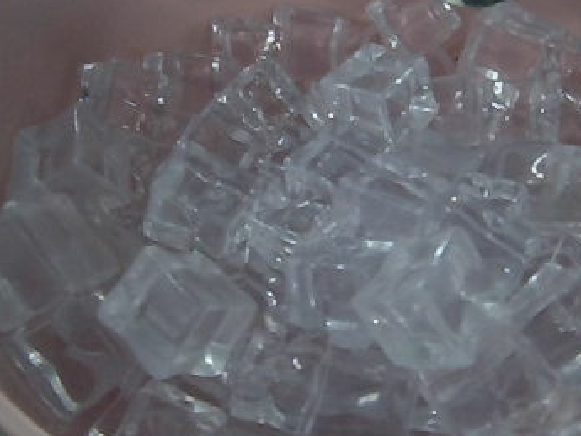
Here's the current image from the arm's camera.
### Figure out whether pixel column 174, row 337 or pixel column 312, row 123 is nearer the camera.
Pixel column 174, row 337 is the nearer one.

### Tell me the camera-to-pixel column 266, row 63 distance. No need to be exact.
Pixel column 266, row 63 sits about 24 cm away.

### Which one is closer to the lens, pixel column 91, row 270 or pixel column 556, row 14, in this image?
Pixel column 91, row 270 is closer.

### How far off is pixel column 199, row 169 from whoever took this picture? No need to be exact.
21 cm or so.

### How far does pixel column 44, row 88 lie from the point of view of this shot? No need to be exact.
I'd estimate 21 cm.

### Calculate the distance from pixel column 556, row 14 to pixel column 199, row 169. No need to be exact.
I'd say 12 cm.

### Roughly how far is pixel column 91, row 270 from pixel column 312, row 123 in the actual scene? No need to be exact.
I'd say 8 cm.

